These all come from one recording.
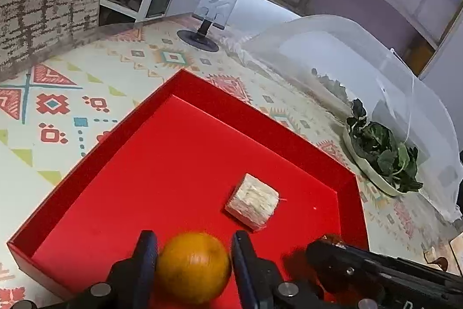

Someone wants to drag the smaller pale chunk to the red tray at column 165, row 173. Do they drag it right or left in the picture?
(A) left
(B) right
A
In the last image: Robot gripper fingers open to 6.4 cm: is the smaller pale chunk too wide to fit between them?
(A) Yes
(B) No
B
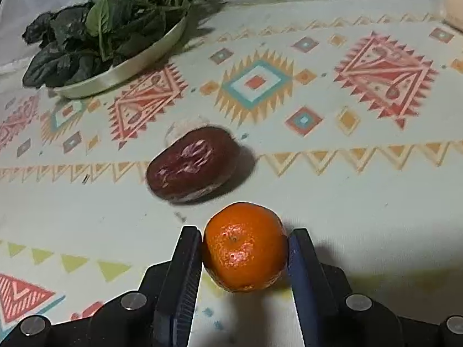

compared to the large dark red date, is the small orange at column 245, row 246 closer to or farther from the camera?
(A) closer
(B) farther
A
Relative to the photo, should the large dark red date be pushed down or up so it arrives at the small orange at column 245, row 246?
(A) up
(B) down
B
